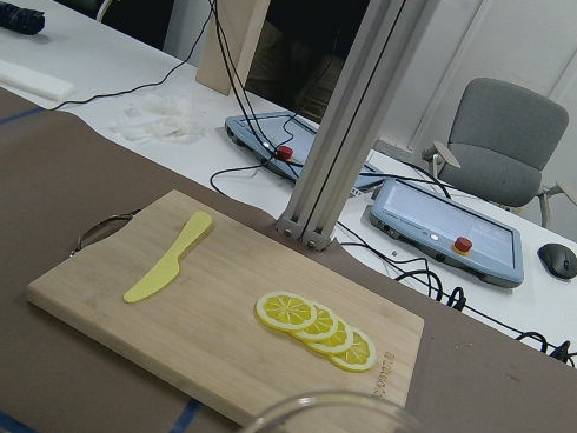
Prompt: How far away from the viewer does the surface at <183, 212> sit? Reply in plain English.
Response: I'd say 61.5 cm.

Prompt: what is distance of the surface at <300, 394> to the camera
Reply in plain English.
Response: The surface at <300, 394> sits about 44.4 cm away.

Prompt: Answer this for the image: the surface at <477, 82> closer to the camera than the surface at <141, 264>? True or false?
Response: False

